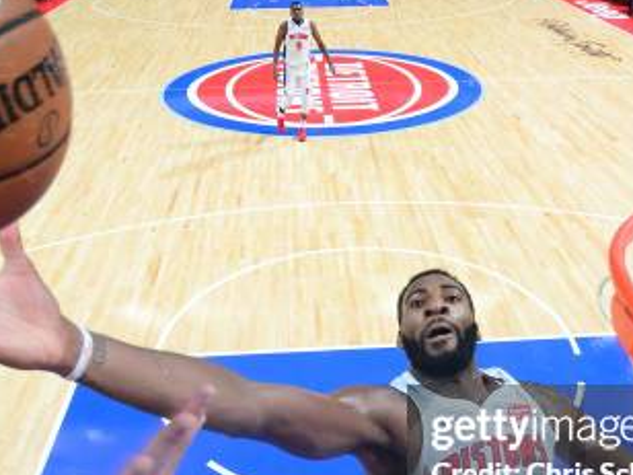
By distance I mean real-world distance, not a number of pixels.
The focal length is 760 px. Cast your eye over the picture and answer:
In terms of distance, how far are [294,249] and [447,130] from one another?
326cm

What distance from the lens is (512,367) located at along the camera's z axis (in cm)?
423

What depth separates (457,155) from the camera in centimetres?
757

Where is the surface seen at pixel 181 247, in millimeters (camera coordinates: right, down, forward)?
(-1022, 83, 5750)

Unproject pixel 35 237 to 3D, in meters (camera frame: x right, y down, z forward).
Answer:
(-2.23, 0.00, 5.99)

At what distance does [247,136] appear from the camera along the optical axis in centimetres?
806

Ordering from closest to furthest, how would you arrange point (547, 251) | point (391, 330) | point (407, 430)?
point (407, 430) → point (391, 330) → point (547, 251)

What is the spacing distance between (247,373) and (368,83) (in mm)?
6435

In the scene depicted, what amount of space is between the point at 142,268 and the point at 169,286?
383 millimetres

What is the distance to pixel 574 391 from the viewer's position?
3.75 metres

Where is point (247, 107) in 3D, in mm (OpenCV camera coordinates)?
(-810, -1499, 9045)

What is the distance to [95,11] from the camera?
15.0m

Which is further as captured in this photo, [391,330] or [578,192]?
[578,192]

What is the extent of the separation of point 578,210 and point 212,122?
4.14m

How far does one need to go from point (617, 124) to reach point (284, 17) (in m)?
7.29

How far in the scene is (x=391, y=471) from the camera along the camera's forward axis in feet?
6.61

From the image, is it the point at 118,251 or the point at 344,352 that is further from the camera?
the point at 118,251

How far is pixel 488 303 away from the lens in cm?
491

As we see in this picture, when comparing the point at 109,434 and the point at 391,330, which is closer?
the point at 109,434

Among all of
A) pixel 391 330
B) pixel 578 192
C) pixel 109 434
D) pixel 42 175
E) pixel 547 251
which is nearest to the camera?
pixel 42 175

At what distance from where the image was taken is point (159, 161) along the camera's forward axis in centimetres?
749

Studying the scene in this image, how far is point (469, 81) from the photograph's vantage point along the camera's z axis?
1008 cm

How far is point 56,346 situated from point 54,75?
59 cm
